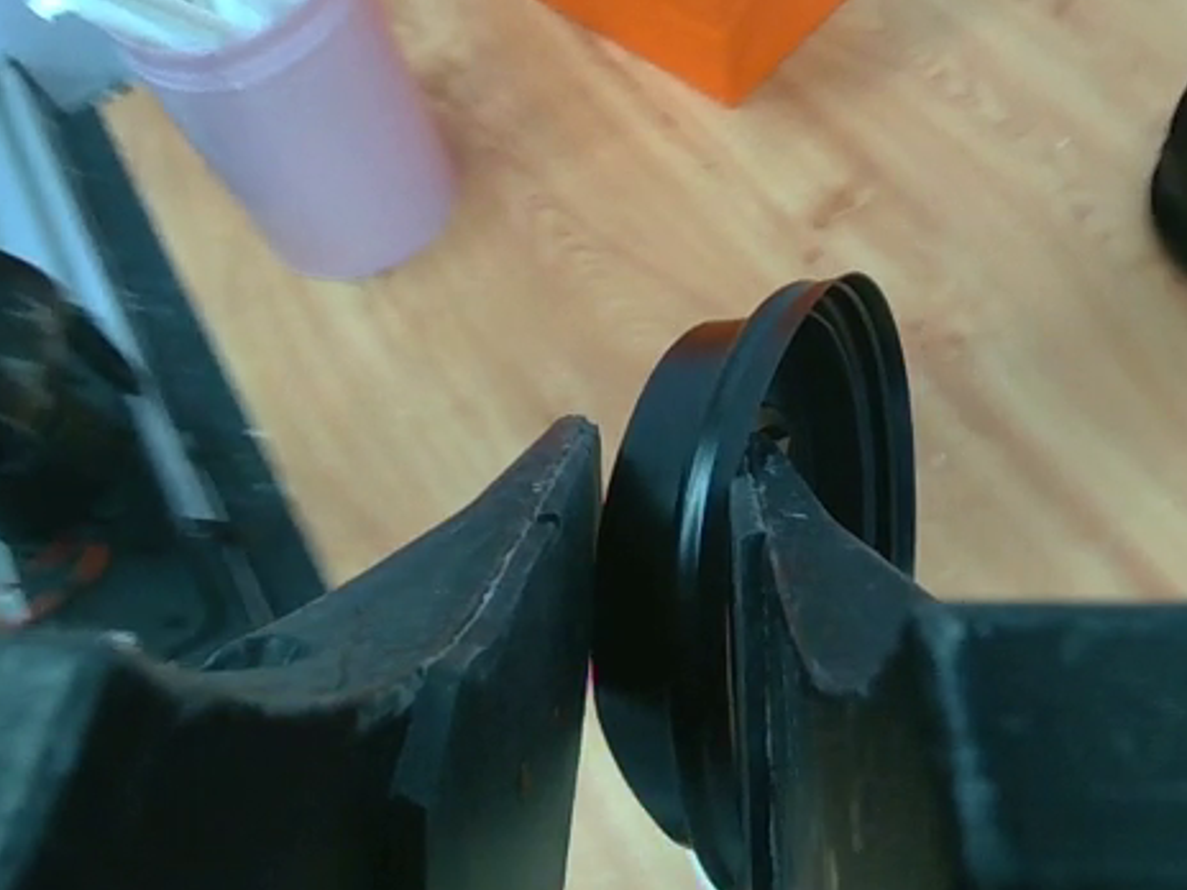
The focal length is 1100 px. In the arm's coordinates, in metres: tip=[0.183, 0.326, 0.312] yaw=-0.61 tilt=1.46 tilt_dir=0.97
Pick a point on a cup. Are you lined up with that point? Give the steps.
Cup: pixel (298, 111)
Where the gripper would land if lowered straight down: (661, 443)
Gap right in the picture ≈ -0.184 m
Gap up in the picture ≈ 0.251 m
Picture right, in the arm's axes = (cos(yaw), sin(yaw)) = (cos(-0.61), sin(-0.61)) = (0.820, -0.573)
Picture up, in the arm's axes = (-sin(yaw), cos(yaw)) = (0.573, 0.820)
Move = gap right × picture right + gap up × picture up = -0.184 × (0.820, -0.573) + 0.251 × (0.573, 0.820) = (-0.007, 0.311) m
Goal = tip + move = (0.183, 0.326) + (-0.007, 0.311) = (0.176, 0.637) m
Length of the move = √((-0.007)² + 0.311²) = 0.311 m
Lined up (within 0.02 m)? 0.311 ≥ 0.02, so no
